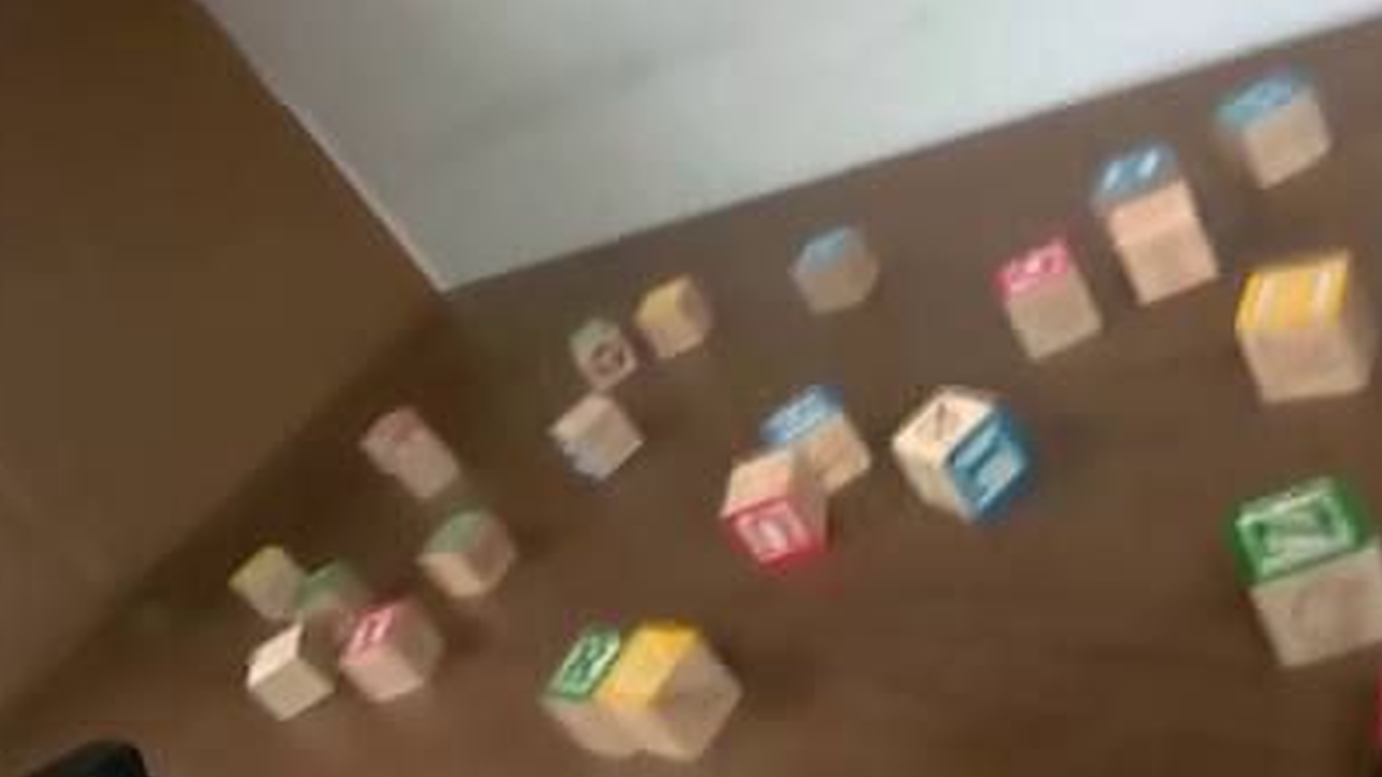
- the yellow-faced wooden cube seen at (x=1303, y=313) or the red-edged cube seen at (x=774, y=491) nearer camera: The yellow-faced wooden cube.
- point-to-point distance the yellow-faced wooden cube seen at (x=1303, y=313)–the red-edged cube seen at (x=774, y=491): 8 in.
